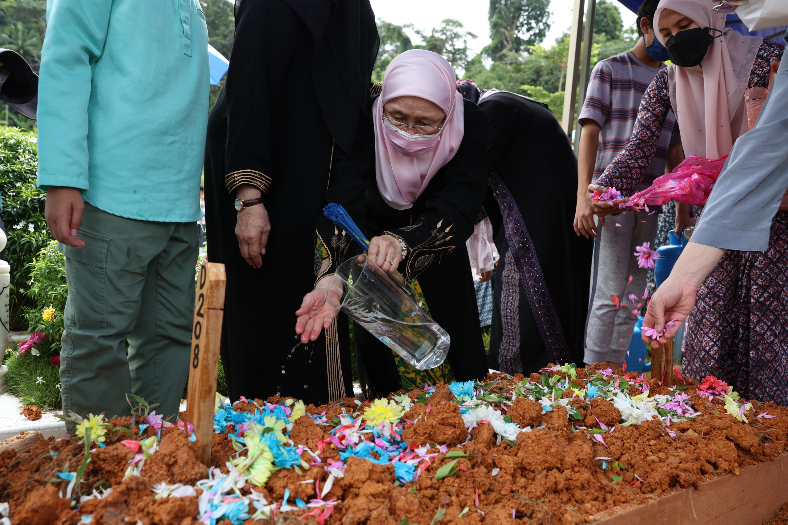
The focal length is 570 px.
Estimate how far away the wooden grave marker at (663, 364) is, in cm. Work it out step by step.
Edge pixels: (671, 337), (670, 385)
True span parallel to the image plane ≈ 13.0 cm
Apparent span = sqrt((671 - 670)^2 + (385 - 337)^2) = 48 px
Depth = focal length * true span / apparent span = 570 * 13.0 / 48 = 154.4 cm
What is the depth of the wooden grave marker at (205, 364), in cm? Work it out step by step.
Edge pixels: (215, 263), (199, 459)
True span parallel to the image plane ≈ 30.7 cm
Apparent span = sqrt((215 - 199)^2 + (459 - 263)^2) = 197 px
Depth = focal length * true span / apparent span = 570 * 30.7 / 197 = 88.8 cm
